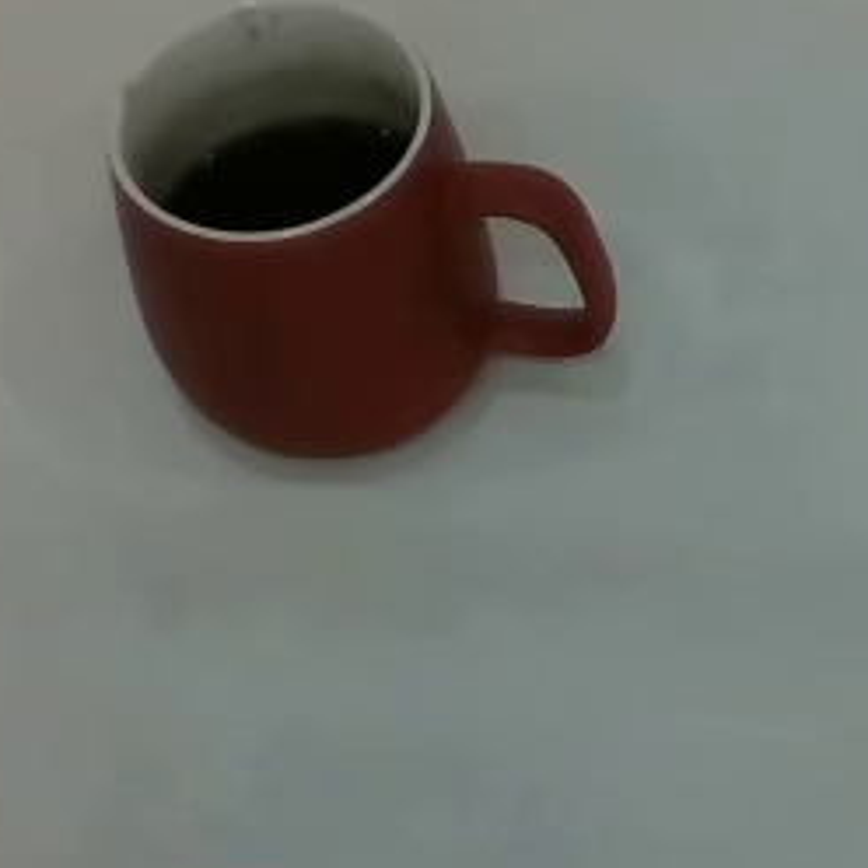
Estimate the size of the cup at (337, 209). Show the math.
Actual size ≈ 11.4 cm
Endpoints: (238, 7), (440, 419)
Size in the image = sqrt((440 - 238)^2 + (419 - 7)^2) = 459 px
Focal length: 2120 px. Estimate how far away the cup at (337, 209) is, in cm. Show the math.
Depth = focal length * actual size / size in the image = 2120 * 11.4 / 459 = 52.7 cm
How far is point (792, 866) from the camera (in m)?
0.52
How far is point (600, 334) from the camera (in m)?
0.57
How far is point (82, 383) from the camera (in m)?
0.59
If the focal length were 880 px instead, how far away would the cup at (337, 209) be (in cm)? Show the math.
Depth = focal length * actual size / size in the image = 880 * 11.4 / 459 = 21.9 cm
